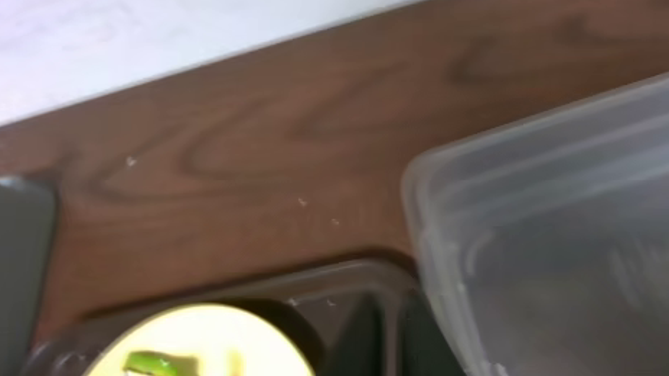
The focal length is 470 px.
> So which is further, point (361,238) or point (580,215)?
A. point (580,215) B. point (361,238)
B
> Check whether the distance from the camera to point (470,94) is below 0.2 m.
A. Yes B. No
B
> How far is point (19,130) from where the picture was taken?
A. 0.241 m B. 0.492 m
B
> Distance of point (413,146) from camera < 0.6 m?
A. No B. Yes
B
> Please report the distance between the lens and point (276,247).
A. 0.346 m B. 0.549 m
A
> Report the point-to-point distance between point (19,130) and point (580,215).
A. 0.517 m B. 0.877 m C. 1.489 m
A
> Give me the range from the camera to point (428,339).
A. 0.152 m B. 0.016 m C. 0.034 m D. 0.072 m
D
